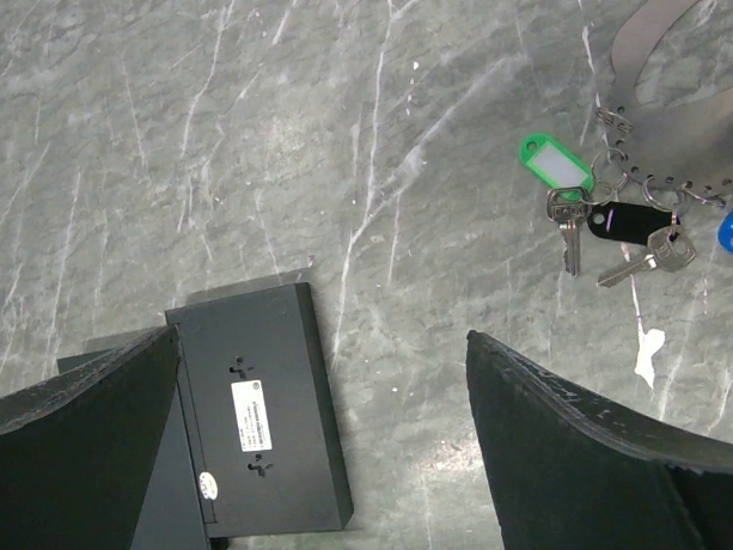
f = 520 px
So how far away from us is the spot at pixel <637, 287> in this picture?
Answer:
That's 30.5 cm.
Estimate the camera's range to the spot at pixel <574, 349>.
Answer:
Its depth is about 31.3 cm.
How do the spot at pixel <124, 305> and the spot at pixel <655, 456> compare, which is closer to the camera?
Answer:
The spot at pixel <655, 456> is nearer the lens.
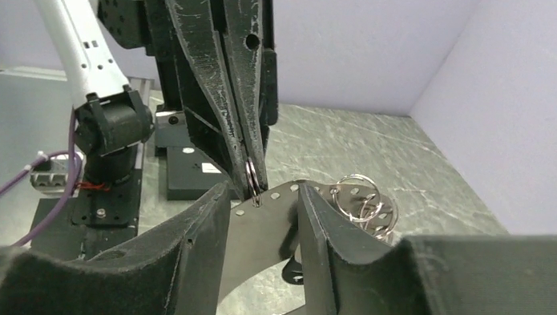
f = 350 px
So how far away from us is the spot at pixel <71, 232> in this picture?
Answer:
That's 44.9 cm.
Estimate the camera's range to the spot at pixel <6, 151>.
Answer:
Its depth is about 51.6 cm.
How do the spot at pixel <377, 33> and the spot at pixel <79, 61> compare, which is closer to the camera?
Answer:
The spot at pixel <79, 61> is nearer the lens.
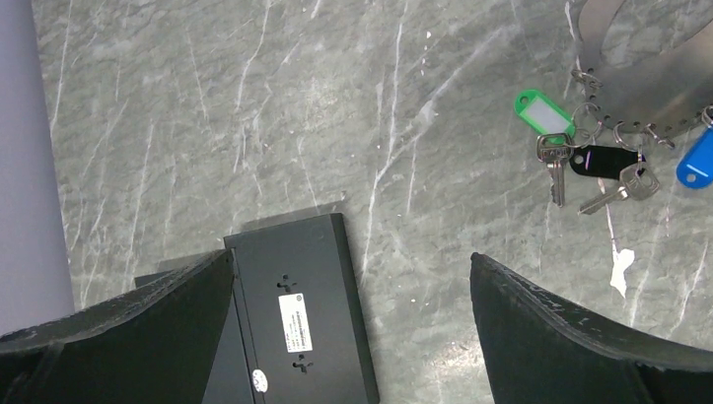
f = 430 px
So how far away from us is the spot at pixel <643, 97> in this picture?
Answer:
That's 28.8 cm.
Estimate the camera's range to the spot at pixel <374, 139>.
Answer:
Its depth is about 34.7 cm.
